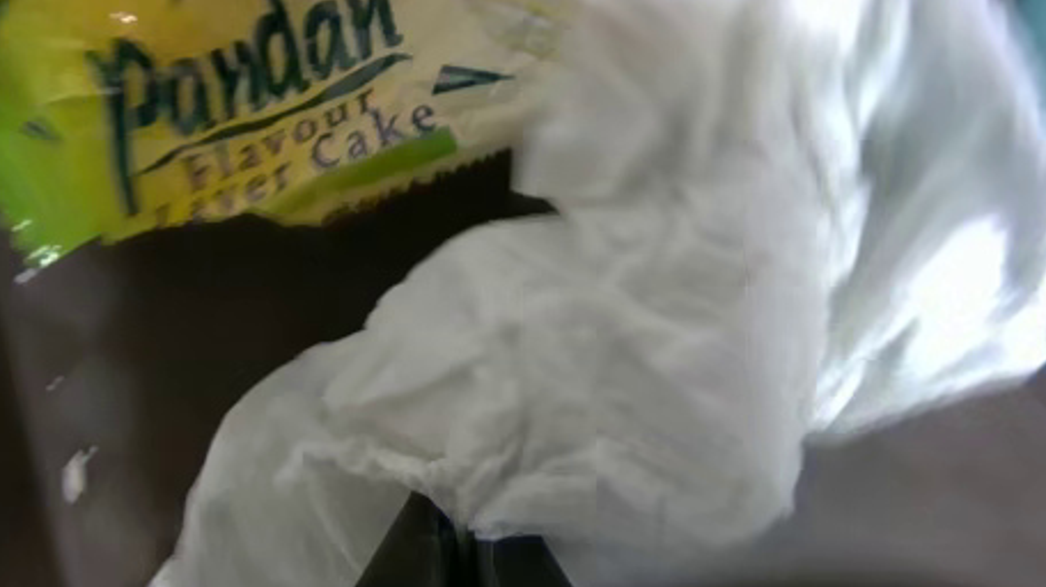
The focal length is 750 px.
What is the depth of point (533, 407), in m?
0.091
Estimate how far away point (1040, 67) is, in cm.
9.7
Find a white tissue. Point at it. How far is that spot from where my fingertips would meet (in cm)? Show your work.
Where the fingertips would meet: at (447, 524), depth ≈ 9.5 cm
White tissue: at (794, 274), depth ≈ 9.1 cm
Ahead = object depth - fingertip depth = 9.1 - 9.5 = -0.4 cm
Right of the fingertips ≈ 4.3 cm
Down from the fingertips ≈ -3.2 cm
Total distance = √(ahead² + right² + down²) = √((-0.4)² + 4.3² + (-3.2)²) = 5.4 cm
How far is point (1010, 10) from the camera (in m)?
0.098
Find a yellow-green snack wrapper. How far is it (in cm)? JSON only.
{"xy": [203, 33], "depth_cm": 9.1}
